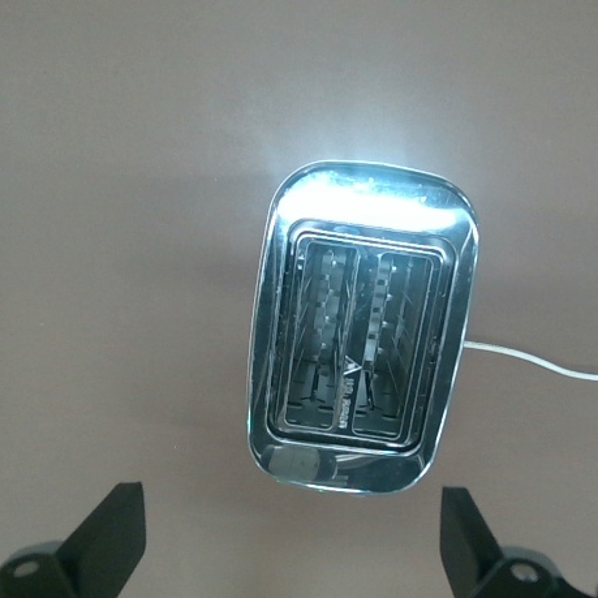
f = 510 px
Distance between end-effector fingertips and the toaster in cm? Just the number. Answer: 21.3
